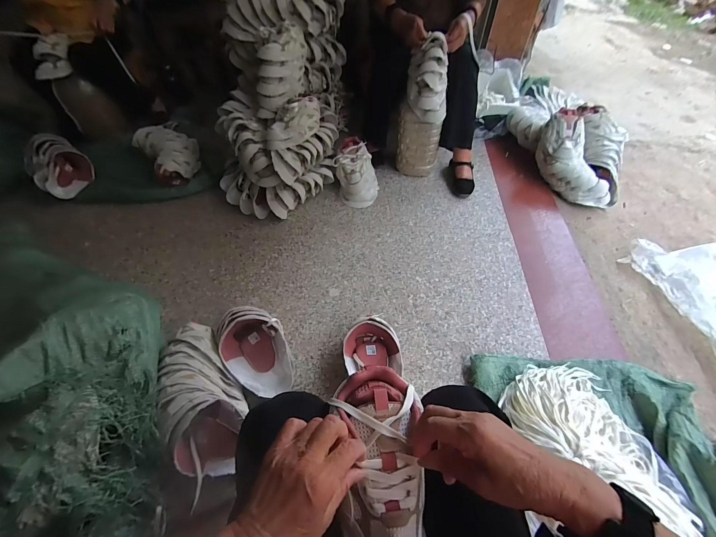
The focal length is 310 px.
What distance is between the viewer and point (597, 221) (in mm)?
1280

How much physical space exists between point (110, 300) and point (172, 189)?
80.4 centimetres

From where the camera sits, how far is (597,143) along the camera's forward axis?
1.333 metres

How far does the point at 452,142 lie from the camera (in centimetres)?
131.2

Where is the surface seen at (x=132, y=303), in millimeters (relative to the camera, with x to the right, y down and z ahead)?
(-516, 81, 709)

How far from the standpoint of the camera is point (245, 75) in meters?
1.380

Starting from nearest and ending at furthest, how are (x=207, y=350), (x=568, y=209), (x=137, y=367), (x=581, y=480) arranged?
1. (x=581, y=480)
2. (x=137, y=367)
3. (x=207, y=350)
4. (x=568, y=209)

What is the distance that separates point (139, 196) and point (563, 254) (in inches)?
66.90

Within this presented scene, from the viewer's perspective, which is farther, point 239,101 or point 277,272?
point 239,101

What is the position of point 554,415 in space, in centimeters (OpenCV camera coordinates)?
(43.5, 32.5, 68.6)

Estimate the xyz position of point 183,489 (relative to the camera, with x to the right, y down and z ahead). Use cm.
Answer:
(-36.6, 46.3, 64.9)

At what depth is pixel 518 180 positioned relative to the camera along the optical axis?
1386mm

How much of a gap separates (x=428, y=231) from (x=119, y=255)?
3.800 ft

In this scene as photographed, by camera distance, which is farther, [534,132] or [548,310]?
[534,132]

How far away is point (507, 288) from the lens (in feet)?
3.319

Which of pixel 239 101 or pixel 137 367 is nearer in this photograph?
pixel 137 367

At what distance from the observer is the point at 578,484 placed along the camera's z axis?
254 mm

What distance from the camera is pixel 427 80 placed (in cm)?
108.4

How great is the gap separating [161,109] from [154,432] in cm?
182.3

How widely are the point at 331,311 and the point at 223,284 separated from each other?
1.263 feet

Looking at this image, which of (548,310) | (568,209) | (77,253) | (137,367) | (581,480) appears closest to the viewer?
(581,480)

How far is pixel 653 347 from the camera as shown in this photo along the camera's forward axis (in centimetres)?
92.2

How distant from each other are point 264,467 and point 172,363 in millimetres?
575
